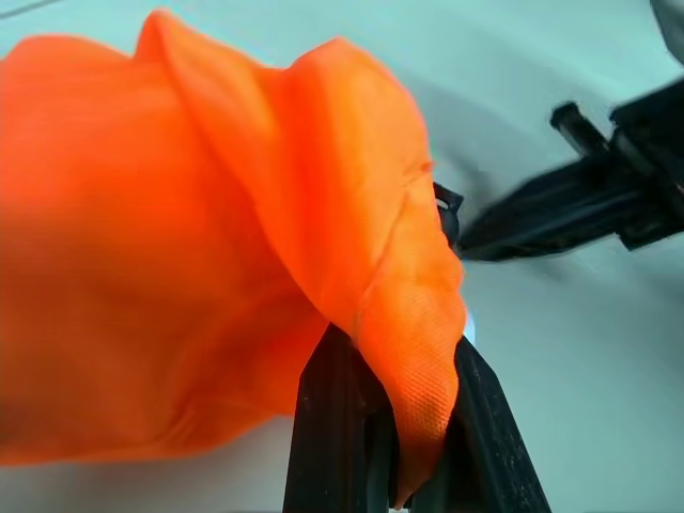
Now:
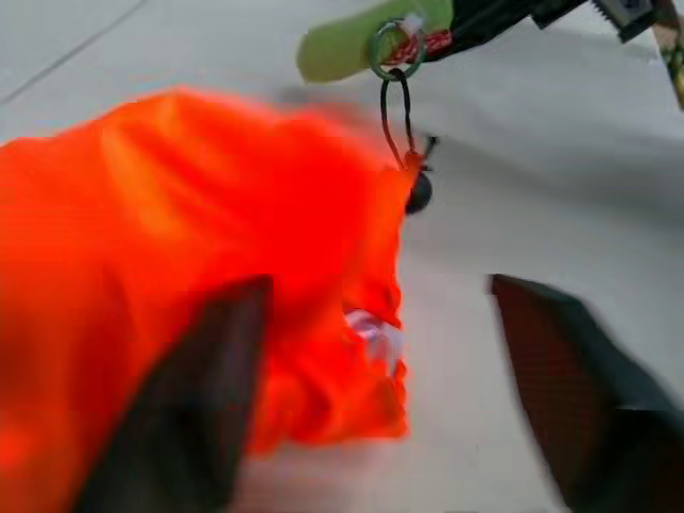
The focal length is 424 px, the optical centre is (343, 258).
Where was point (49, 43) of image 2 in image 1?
out of view
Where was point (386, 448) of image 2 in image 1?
hidden
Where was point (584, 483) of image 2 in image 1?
on the gripper
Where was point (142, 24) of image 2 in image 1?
out of view
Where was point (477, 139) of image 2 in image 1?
hidden
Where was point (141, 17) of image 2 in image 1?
out of view
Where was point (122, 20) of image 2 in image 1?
out of view
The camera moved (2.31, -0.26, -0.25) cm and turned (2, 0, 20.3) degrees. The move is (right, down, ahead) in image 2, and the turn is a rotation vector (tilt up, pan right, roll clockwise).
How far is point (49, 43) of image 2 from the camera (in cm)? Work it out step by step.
In image 1: out of view, so can't triangulate
Estimated depth ≈ 25.6 cm
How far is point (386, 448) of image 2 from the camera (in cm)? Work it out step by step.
In image 1: hidden, so can't triangulate
Estimated depth ≈ 14.0 cm
